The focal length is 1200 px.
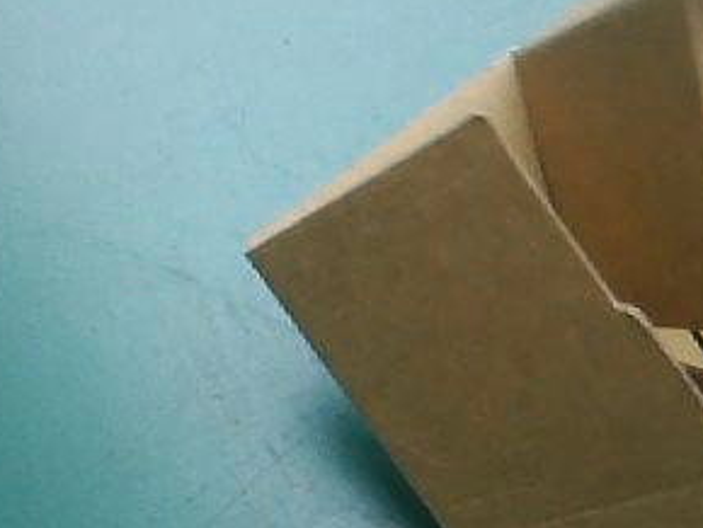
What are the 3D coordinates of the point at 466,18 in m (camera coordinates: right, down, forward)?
(0.046, -0.099, 0.490)

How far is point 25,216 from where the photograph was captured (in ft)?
1.502

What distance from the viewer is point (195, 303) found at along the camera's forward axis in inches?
17.30

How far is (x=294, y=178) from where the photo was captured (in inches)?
18.12

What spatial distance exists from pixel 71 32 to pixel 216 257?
0.122 meters

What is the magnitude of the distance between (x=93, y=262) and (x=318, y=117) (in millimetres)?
104

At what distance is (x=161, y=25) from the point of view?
49.4cm

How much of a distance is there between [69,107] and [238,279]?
0.104 meters

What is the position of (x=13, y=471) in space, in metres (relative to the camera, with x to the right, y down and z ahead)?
(-0.117, 0.072, 0.413)

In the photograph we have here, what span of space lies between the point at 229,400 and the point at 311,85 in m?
0.135

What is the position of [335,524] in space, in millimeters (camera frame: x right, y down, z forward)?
(-5, 88, 402)

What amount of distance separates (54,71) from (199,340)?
135mm

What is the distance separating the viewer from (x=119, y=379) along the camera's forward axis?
1.402ft

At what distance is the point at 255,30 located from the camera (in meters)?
0.492

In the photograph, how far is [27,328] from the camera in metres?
0.438

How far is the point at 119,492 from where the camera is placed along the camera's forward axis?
40.8cm

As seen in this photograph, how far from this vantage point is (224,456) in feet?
1.356

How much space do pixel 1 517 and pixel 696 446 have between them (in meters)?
0.237
